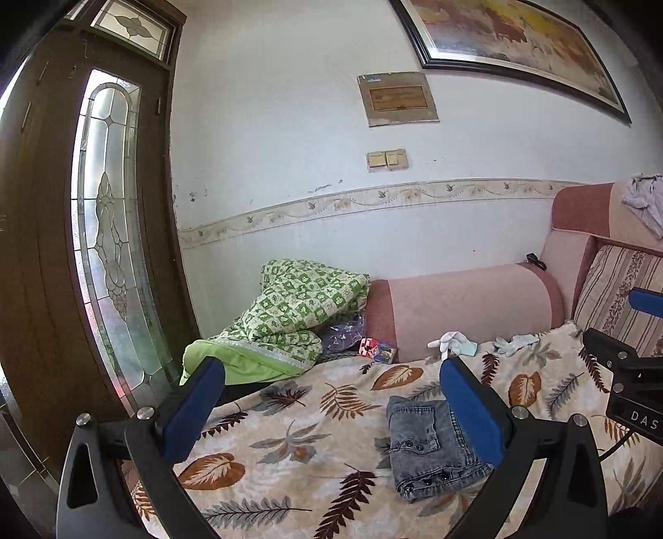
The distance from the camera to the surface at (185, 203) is 114.9 centimeters.
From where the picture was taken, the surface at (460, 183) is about 93.5 centimeters away.
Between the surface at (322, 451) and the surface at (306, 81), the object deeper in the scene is the surface at (306, 81).
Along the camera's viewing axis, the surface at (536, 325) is 69.3 centimeters out.
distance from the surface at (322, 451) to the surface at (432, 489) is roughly 24.4 centimeters
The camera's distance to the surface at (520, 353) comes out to 61.5 centimeters.
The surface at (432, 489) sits 26.6 centimeters from the camera.
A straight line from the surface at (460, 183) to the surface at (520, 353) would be 72.9 centimeters long.
